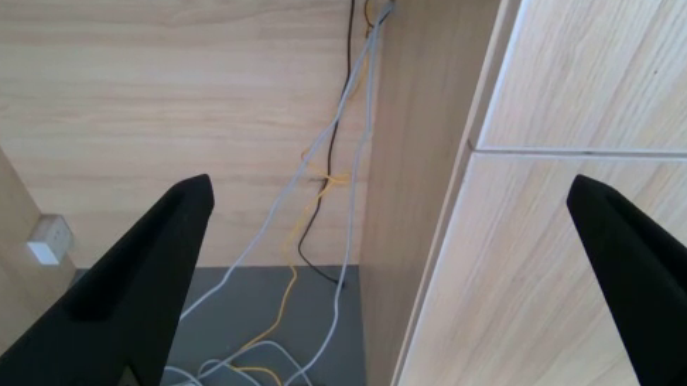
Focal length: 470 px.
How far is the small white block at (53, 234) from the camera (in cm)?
106.7
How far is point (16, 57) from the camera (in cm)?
81.6
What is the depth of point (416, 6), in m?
0.564
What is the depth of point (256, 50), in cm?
83.3
